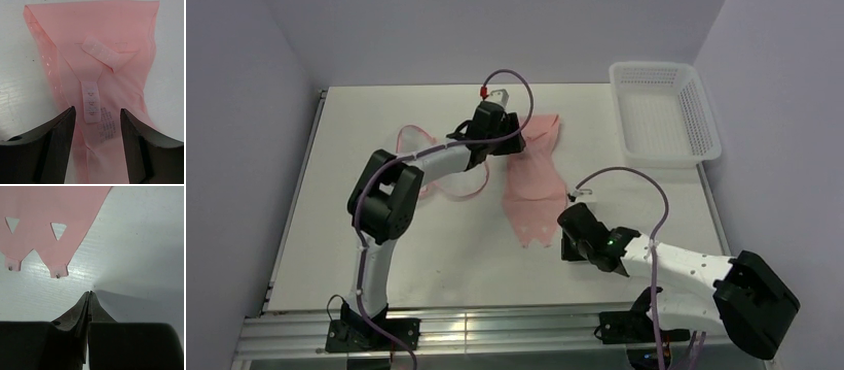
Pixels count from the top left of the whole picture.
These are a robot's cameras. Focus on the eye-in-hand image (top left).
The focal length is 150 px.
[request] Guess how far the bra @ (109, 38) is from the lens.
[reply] 19.3 cm
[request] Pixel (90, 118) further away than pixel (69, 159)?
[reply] no
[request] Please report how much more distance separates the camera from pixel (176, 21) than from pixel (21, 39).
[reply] 8.6 cm
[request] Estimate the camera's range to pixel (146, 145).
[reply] 6.1 cm
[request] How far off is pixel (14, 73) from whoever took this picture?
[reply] 17.4 cm
